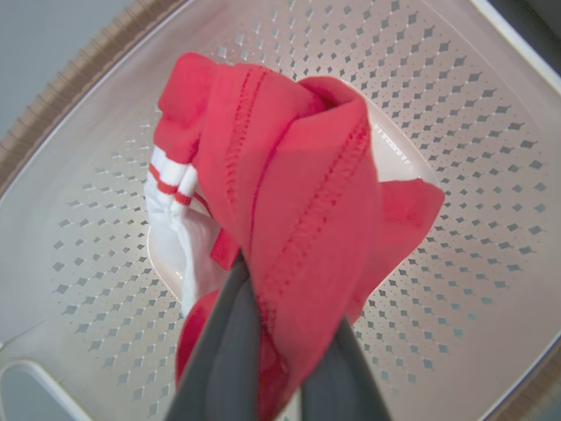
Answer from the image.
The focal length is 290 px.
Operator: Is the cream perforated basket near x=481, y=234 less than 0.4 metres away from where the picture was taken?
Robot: Yes
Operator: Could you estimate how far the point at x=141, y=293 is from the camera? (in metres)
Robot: The depth is 0.206 metres.
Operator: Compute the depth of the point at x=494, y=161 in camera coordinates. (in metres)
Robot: 0.205 metres, roughly.
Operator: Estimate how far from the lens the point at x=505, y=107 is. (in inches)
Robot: Approximately 6.9 inches.
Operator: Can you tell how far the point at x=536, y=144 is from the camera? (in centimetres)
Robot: 17.1 centimetres, roughly.
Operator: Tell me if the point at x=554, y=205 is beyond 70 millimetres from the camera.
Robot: Yes
